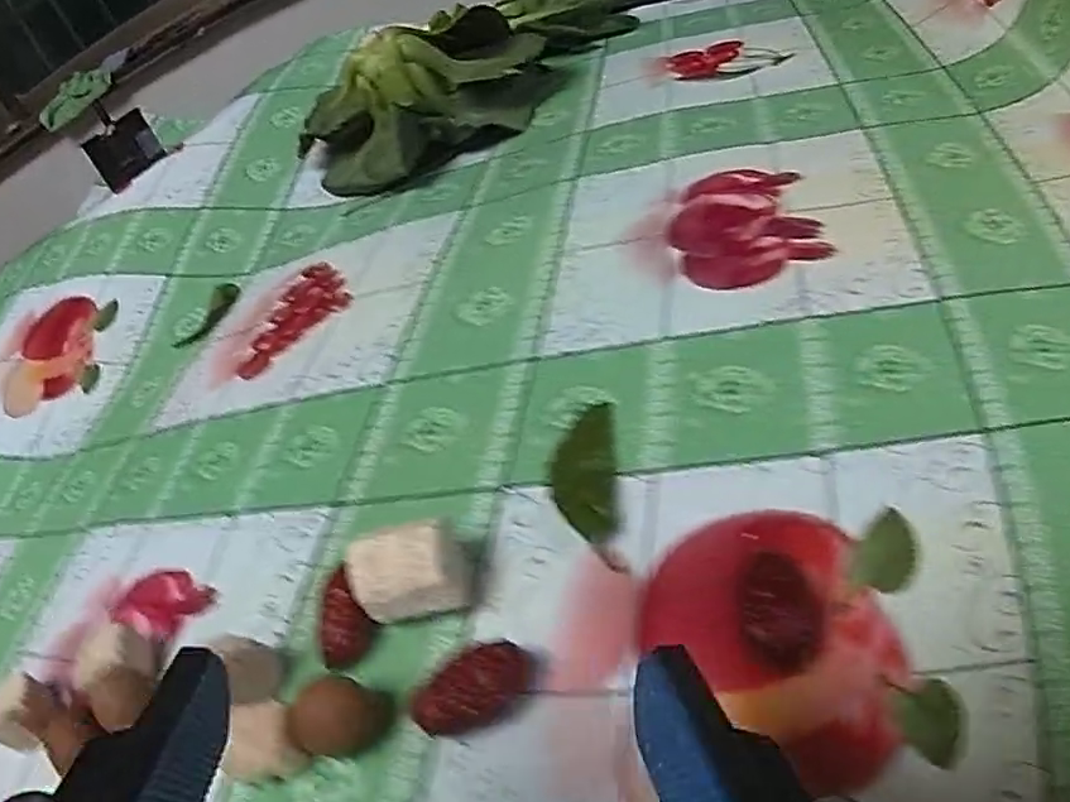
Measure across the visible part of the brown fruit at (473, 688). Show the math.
Real span ≈ 3.0 cm
Edge pixels: (423, 729), (524, 649)
Span in the image = √((524 − 423)² + (729 − 649)²) = 129 px
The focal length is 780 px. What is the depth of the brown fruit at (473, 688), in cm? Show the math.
Distance from the camera = focal length × real span / span in the image = 780 × 3.0 / 129 = 18.1 cm
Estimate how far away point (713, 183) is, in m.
0.302
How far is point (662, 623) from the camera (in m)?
0.178
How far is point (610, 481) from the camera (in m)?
0.215
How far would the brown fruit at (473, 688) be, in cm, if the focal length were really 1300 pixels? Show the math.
Distance from the camera = focal length × real span / span in the image = 1300 × 3.0 / 129 = 30.2 cm
